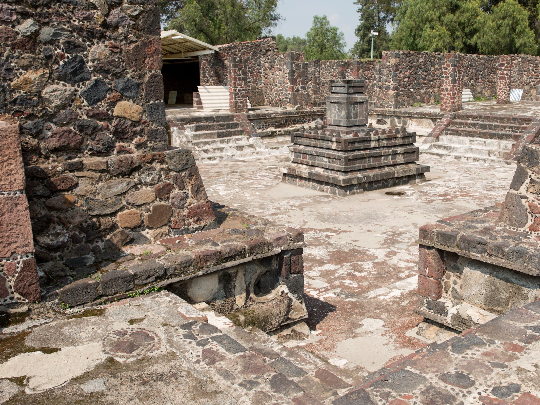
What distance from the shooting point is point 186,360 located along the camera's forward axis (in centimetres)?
247

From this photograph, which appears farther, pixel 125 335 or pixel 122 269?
pixel 122 269

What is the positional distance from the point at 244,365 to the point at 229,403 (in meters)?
0.30

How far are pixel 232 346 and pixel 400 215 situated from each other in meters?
5.47

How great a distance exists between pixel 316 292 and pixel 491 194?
5209mm

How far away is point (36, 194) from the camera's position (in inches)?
132

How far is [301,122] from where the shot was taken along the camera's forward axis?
17.4 meters

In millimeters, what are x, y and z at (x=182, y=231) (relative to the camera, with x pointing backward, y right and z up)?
(-3990, -690, -228)

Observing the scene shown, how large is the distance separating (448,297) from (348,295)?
1087 millimetres

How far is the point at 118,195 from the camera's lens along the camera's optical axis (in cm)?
370

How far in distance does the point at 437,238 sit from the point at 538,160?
979mm

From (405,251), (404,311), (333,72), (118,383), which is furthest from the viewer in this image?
(333,72)

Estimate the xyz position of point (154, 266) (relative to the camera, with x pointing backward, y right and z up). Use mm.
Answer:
(-3233, -733, -410)

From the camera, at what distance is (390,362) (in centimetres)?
365

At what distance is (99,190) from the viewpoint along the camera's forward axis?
362 cm

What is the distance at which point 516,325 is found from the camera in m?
2.84

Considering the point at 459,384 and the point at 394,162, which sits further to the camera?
the point at 394,162

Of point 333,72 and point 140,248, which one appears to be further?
point 333,72

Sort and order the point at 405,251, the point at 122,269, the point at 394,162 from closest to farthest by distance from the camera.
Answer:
the point at 122,269, the point at 405,251, the point at 394,162

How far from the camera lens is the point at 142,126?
12.4 ft

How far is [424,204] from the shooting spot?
8.16 meters

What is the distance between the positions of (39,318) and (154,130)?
62.8 inches

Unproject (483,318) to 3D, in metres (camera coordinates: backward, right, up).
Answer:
(-3.69, 1.57, -0.85)
